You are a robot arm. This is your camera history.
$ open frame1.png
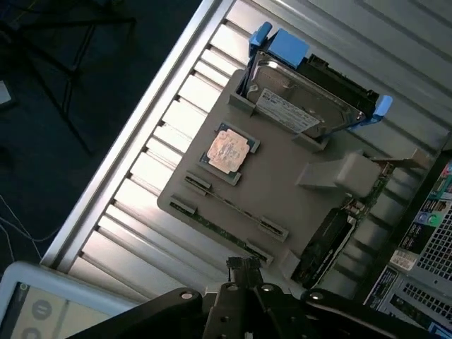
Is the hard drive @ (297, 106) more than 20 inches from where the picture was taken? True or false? False
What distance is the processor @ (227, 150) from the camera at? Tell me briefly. The camera depth at the processor @ (227, 150) is 13.5 inches.
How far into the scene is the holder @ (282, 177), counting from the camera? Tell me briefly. Measured from the camera, the holder @ (282, 177) is 14.1 inches away.
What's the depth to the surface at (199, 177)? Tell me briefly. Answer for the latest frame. The surface at (199, 177) is at a depth of 13.9 inches.
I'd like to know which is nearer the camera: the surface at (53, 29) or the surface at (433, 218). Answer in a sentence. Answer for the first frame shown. Between the surface at (53, 29) and the surface at (433, 218), the one closer to the camera is the surface at (433, 218).
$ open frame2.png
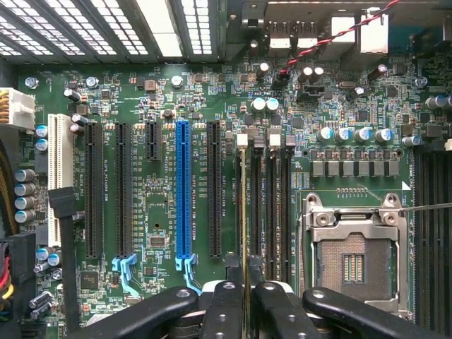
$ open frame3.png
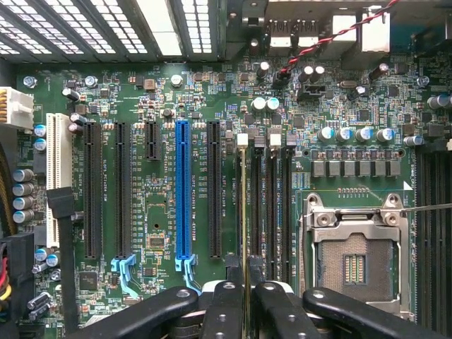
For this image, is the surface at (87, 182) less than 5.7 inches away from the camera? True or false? False
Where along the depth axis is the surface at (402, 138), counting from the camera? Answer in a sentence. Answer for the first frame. As far as I can tell, the surface at (402, 138) is 14.5 inches from the camera.
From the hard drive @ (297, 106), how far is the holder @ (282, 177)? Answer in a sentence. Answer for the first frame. distance from the hard drive @ (297, 106) to the holder @ (282, 177) is roughly 4.7 inches
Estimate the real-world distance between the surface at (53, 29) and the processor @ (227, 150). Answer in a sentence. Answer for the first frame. As the crow flies, the surface at (53, 29) to the processor @ (227, 150) is 49.1 inches.
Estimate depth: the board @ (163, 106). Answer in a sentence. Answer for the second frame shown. The distance from the camera to the board @ (163, 106) is 7.6 inches.
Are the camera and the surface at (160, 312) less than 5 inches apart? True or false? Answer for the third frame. True
